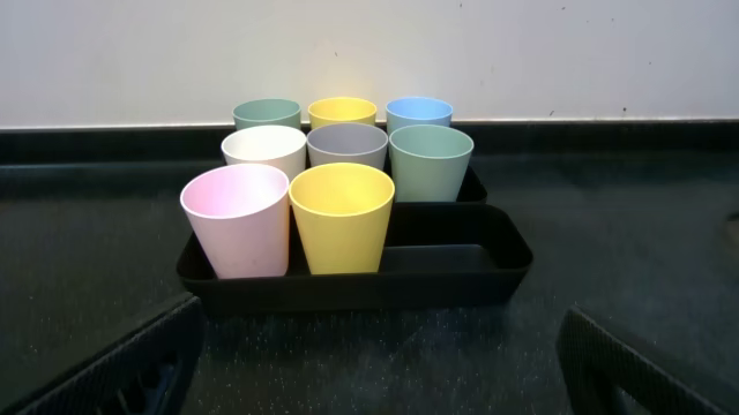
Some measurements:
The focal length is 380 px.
### From the camera, how far is point (151, 144)? Round it.
I'd say 19 in.

### So how far away from us is point (564, 165) in this picture? Round it.
It's 19 in away.

### Point (692, 37) or point (318, 208): which one is farther away from the camera?
Point (692, 37) is farther.

